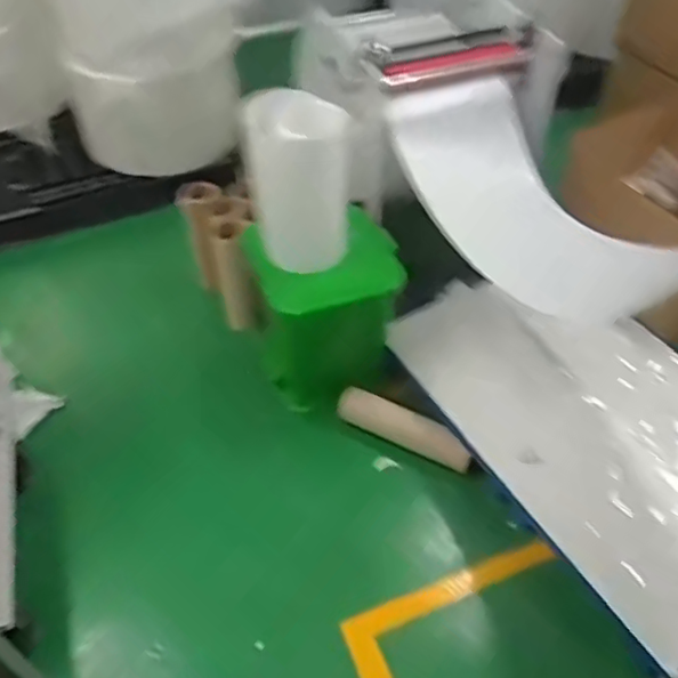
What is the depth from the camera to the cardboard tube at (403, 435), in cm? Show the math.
Opposite edges: (339, 398), (471, 458)
Physical size parallel to the image plane ≈ 36.3 cm
Apparent size = √((471 − 339)² + (458 − 398)²) = 145 px
Focal length ≈ 670 px
Depth = focal length × physical size ÷ apparent size = 670 × 36.3 ÷ 145 = 167.7 cm
